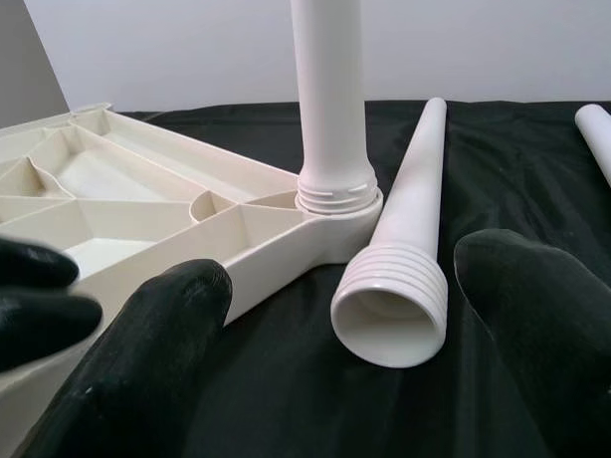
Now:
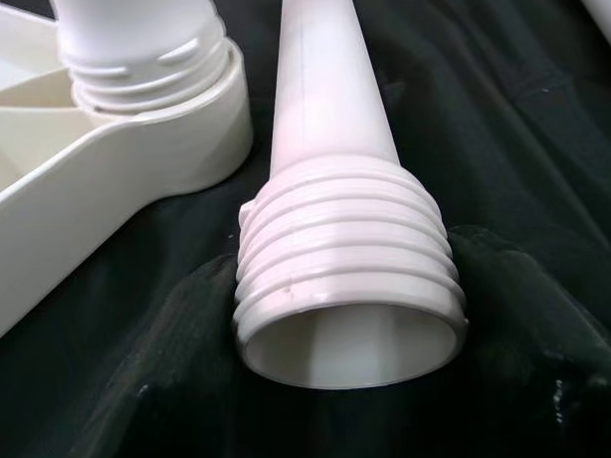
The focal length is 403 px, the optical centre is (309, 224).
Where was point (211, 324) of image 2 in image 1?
on the gripper
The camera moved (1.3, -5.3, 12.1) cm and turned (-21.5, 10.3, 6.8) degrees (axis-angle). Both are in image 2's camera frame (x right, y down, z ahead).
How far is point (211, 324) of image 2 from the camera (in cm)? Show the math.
Match in image 1: it moves with the camera, so can't triangulate
Estimated depth ≈ 6.6 cm
